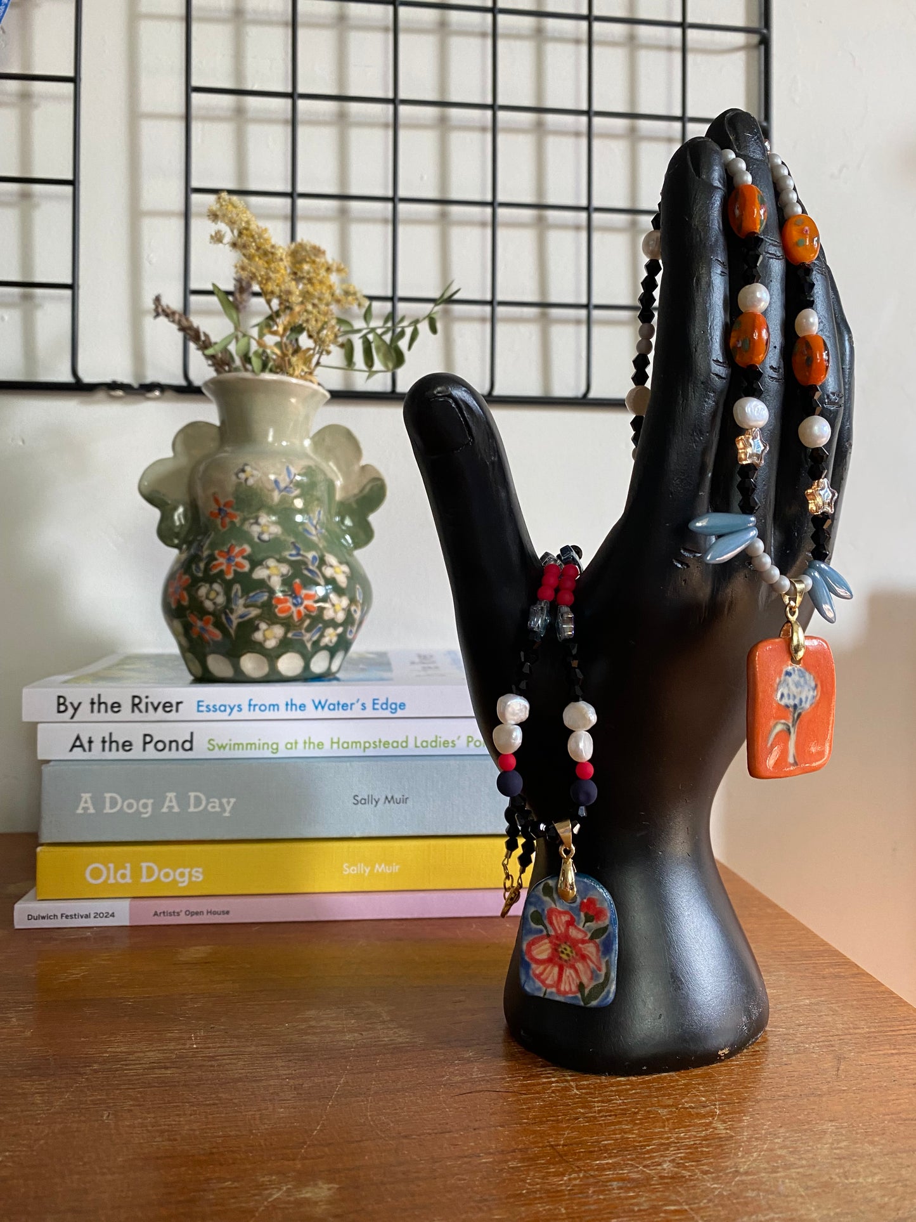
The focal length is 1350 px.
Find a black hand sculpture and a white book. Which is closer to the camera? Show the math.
Black hand sculpture: at (646, 631), depth ≈ 35.3 cm
White book: at (262, 739), depth ≈ 47.2 cm
Compare the depths: 35.3 < 47.2
Closer to the camera: black hand sculpture
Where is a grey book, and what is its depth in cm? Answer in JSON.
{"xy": [266, 799], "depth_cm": 46.4}
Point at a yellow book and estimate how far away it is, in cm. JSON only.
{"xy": [266, 865], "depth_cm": 46.6}
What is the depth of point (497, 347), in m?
0.616
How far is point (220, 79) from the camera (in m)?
0.596
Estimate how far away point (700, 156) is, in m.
0.345
